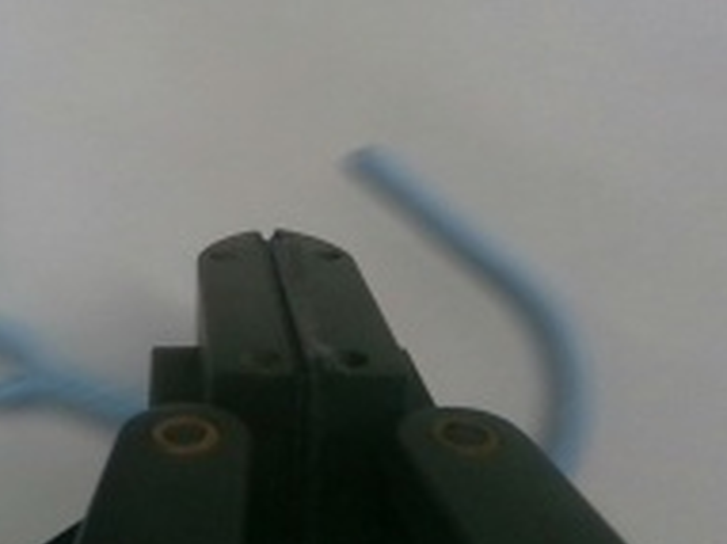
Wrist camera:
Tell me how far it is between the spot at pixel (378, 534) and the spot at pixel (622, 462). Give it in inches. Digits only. 2.8
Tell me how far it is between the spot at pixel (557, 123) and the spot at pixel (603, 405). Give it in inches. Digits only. 1.9
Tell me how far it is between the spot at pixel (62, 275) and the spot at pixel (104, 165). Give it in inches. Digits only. 0.8
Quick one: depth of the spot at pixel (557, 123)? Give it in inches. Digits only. 6.1
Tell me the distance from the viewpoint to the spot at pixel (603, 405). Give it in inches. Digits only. 5.5
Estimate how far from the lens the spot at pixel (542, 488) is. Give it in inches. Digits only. 2.7
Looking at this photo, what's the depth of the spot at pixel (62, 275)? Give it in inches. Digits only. 5.2
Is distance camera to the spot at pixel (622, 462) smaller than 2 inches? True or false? false
